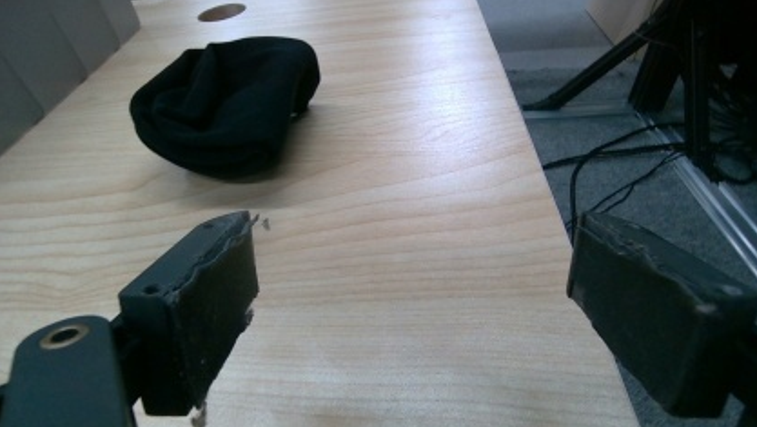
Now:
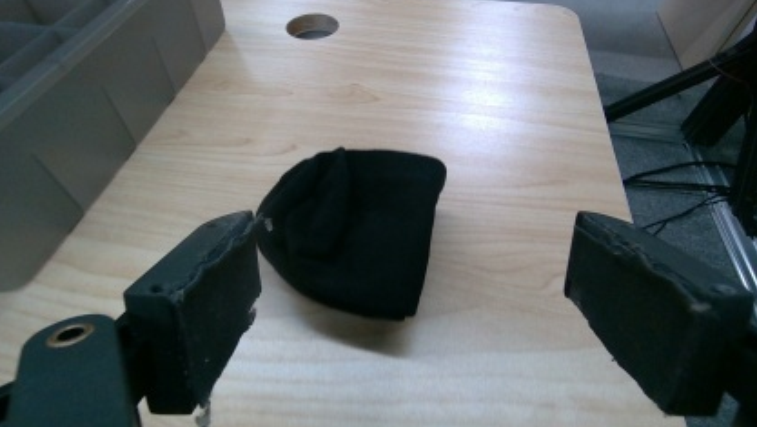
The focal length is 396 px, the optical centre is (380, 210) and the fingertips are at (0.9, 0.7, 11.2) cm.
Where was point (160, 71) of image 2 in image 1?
[66, 49]
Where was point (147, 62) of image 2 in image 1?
[48, 37]
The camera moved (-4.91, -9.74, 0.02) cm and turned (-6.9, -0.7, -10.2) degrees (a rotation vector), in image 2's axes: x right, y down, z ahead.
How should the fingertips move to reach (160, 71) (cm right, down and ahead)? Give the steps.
Match in image 1: (66, 49)
Lens distortion: small
With the camera's turn undone = (66, 49) rotated by (6.9, 0.7, 10.2) degrees = (92, -65)
Parallax in y = -65 − 71 = -136 px
Pixels from centre = -65 − 210 = -275 px
Depth = (focal length × move down − pixels from centre × move ahead) ÷ parallax = (396 × (-9.74) − (-275) × 0.02) ÷ (-136) = (-3857.04 − (-5.5)) ÷ (-136) = -3851.54 ÷ (-136) = 28.3 cm
Right of the camera ≈ -15.9 cm
Down from the camera ≈ -10.0 cm
From the fingertips = (right, down, depth) − fingertips = (-15.9, -10.0, 28.3) − (0.9, 0.7, 11.2) = (-16.8, -10.7, 17.1) cm
Would closing now pinch that exact spot? no
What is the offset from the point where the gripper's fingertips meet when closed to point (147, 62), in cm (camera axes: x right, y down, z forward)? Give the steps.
Match in image 1: (48, 37)
Lens distortion: small
With the camera's turn undone = (48, 37) rotated by (6.9, 0.7, 10.2) degrees = (75, -82)
Parallax in y = -82 − 62 = -144 px
Pixels from centre = -82 − 210 = -292 px
Depth = (focal length × move down − pixels from centre × move ahead) ÷ parallax = (396 × (-9.74) − (-292) × 0.02) ÷ (-144) = (-3857.04 − (-5.84)) ÷ (-144) = -3851.2 ÷ (-144) = 26.7 cm
Right of the camera ≈ -15.8 cm
Down from the camera ≈ -10.1 cm
From the fingertips = (right, down, depth) − fingertips = (-15.8, -10.1, 26.7) − (0.9, 0.7, 11.2) = (-16.7, -10.8, 15.5) cm
Would closing now pinch that exact spot? no
